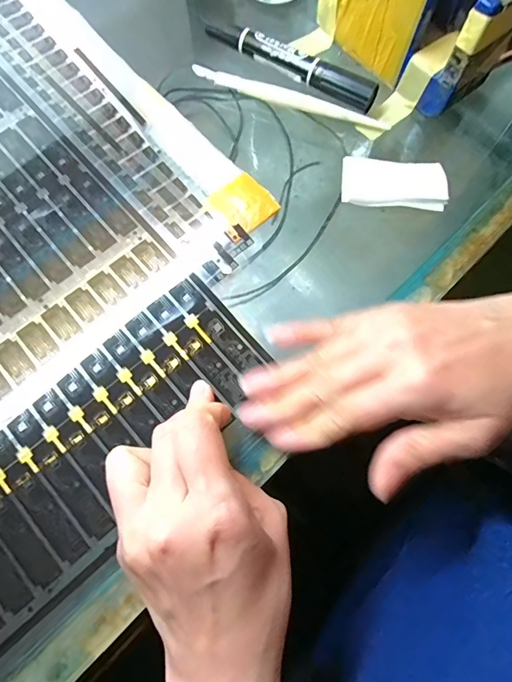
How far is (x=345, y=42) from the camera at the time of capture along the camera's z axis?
31.9 cm

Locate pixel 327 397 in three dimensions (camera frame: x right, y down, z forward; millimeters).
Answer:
(37, 29, 216)

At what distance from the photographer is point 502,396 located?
0.650 ft

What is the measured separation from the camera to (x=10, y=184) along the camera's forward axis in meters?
0.279

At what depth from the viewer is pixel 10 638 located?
0.205 meters

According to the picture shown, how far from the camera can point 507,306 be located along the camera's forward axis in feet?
0.717

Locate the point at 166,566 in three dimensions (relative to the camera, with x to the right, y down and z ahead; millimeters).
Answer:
(-36, 91, 170)

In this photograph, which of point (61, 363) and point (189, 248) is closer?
point (61, 363)

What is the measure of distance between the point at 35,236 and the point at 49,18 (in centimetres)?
19.6

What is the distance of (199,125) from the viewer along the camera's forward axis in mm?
493

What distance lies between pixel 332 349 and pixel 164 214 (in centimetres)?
14.0

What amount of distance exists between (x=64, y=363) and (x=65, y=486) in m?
0.067

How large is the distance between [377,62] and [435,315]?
211 mm

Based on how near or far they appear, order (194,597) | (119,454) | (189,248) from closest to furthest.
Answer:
1. (194,597)
2. (119,454)
3. (189,248)

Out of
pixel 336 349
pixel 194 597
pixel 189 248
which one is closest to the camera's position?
pixel 194 597

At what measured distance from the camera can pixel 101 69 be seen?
31.2 centimetres

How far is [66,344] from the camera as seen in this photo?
0.244m

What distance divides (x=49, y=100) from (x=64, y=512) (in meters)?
0.280

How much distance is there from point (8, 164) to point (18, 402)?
166 millimetres

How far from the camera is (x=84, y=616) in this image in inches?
8.27

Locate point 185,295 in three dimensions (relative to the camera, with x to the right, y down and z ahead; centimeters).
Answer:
(-4.3, -2.8, 25.6)

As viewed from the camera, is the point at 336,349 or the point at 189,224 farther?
the point at 189,224

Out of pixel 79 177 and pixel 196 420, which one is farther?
pixel 79 177
